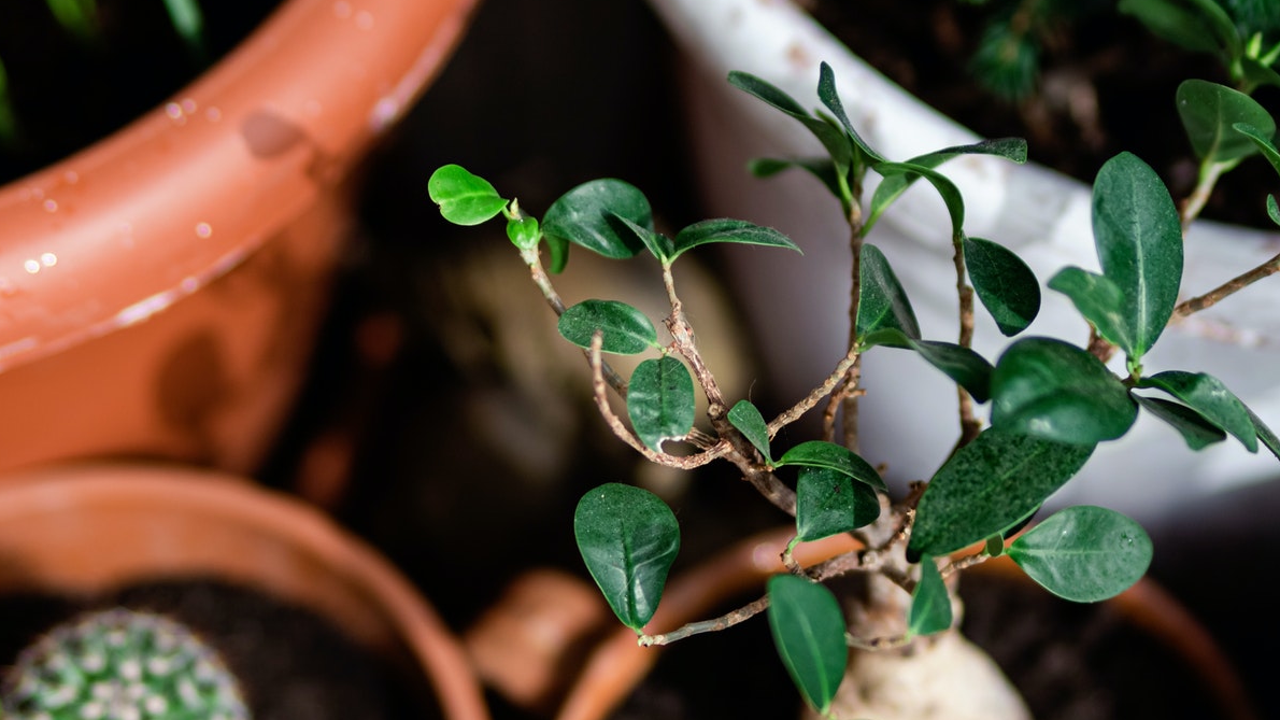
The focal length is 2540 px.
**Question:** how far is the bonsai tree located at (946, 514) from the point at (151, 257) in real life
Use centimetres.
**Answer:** About 15.9 centimetres

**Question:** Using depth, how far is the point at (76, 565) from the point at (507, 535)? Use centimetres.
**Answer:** About 9.5 centimetres

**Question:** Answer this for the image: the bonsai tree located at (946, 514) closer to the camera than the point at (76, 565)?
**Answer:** Yep

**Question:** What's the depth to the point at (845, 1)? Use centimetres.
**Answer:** About 46.2 centimetres

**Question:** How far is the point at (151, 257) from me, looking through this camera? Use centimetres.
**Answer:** About 41.5 centimetres

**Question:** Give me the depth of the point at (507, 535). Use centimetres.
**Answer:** About 55.0 centimetres

